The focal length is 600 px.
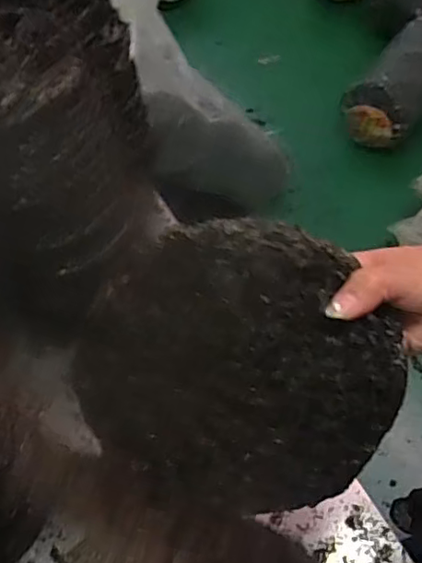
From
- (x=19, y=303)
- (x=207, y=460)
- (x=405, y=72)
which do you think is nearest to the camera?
(x=207, y=460)

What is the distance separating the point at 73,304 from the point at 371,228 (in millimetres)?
1251

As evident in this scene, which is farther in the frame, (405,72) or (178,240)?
(405,72)

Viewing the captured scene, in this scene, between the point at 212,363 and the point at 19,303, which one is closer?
the point at 212,363

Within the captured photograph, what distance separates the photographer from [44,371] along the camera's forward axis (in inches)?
30.60

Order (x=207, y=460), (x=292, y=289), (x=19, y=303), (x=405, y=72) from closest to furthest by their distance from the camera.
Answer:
1. (x=292, y=289)
2. (x=207, y=460)
3. (x=19, y=303)
4. (x=405, y=72)

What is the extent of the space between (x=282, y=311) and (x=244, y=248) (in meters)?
0.04

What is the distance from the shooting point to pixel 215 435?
391 mm

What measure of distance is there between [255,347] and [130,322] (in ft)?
0.25

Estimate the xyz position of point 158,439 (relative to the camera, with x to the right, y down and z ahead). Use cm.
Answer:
(-3.5, 10.9, 40.1)

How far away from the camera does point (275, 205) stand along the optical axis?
1.72 meters

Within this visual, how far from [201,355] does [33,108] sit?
0.31m

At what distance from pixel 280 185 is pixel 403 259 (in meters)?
1.36

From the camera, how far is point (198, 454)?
40.1 cm

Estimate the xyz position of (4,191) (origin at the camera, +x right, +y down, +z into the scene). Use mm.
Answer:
(-195, -82, 604)

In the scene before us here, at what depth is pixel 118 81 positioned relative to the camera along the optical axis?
0.81 m

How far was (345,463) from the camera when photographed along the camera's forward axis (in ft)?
1.25

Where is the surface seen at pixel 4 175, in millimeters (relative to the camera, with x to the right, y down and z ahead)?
(-190, -94, 592)

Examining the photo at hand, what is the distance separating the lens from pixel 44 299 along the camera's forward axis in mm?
716

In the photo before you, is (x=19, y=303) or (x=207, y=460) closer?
(x=207, y=460)

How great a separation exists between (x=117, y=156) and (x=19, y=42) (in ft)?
0.48

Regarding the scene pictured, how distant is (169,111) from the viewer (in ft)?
4.32

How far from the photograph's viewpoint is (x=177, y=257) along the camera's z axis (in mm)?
349
